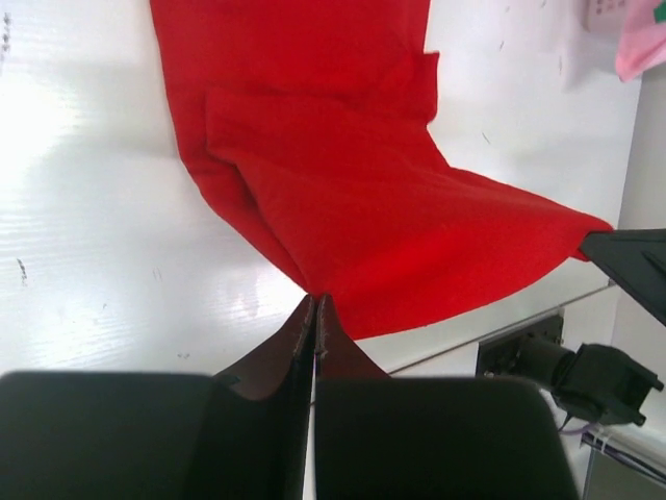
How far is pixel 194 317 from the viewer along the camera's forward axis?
30.6 centimetres

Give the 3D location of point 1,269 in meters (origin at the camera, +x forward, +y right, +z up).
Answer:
(0.236, -0.194, -0.009)

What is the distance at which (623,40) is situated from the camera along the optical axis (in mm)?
448

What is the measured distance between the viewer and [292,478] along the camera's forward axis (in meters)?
0.075

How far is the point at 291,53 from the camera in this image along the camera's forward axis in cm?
29.4

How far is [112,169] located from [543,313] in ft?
1.882

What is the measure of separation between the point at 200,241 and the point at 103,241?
0.062m

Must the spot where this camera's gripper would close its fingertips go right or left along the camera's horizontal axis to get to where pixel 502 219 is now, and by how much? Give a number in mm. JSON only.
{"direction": "right", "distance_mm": 95}

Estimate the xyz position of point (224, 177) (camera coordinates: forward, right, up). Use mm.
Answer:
(279, -74, 52)

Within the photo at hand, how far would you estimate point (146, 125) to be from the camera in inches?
10.31

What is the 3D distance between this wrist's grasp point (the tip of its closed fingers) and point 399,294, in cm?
4.1

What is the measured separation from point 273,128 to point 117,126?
0.100 meters

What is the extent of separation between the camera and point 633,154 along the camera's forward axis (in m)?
0.661

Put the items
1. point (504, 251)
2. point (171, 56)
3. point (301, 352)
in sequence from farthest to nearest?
1. point (171, 56)
2. point (504, 251)
3. point (301, 352)

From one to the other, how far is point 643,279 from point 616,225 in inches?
19.56

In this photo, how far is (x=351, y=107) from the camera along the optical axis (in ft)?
1.094

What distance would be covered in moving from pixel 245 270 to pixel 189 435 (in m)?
0.295

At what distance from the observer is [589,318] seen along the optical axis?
677 millimetres

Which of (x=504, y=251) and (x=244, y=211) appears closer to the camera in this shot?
(x=504, y=251)

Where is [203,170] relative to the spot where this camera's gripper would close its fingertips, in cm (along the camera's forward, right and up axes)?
(12.8, -8.2, 7.3)

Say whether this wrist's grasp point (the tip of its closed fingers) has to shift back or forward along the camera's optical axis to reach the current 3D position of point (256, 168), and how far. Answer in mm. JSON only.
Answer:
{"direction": "forward", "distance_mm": 109}

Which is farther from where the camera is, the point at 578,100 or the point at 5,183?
the point at 578,100

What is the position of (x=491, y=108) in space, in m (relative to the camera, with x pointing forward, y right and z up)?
(0.439, 0.171, 0.157)

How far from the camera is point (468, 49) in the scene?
1.322ft

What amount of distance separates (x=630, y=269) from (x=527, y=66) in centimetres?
30.3

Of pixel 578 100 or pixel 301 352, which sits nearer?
pixel 301 352

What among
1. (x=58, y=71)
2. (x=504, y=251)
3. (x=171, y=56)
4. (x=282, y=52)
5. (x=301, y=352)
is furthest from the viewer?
(x=282, y=52)
